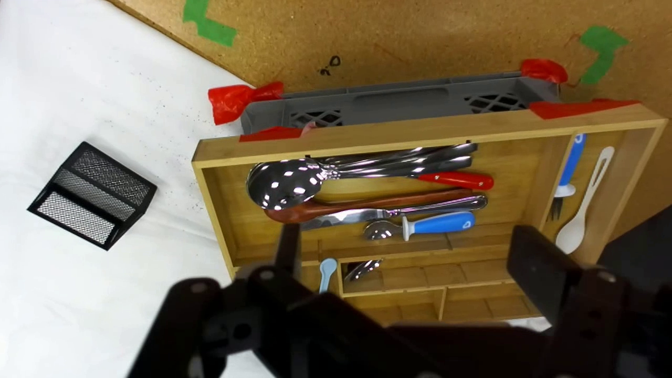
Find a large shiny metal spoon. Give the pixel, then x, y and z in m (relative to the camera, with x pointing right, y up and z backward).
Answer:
[286,184], at (-0.047, 0.006, -0.370)

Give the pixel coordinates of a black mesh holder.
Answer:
[95,195]

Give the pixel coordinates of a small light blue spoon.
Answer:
(328, 270)

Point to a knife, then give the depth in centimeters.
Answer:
(367, 214), 42.8 centimeters

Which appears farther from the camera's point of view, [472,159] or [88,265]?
[88,265]

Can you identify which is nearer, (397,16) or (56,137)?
(397,16)

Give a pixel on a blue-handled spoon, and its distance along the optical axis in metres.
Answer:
[441,223], 0.431 metres

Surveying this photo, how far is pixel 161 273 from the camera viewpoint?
654 mm

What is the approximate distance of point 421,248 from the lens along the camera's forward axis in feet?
1.430

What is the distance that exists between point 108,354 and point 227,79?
0.659 metres

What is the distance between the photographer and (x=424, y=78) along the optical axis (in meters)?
0.483

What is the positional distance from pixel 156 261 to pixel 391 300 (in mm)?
389

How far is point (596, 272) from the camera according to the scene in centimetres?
11.7

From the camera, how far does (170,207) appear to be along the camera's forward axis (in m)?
0.574

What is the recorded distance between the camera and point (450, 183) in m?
0.410

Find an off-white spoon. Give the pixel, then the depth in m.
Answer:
[575, 228], 0.478 m

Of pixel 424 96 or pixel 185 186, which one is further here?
pixel 185 186

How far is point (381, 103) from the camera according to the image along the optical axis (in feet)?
1.509

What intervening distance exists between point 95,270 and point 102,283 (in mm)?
32

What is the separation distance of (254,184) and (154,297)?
1.470 feet

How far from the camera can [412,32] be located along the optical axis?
450 millimetres

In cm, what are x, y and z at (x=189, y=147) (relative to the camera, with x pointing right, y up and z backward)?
(-19.5, 5.8, -51.5)

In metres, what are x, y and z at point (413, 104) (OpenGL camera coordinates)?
(0.093, 0.103, -0.456)
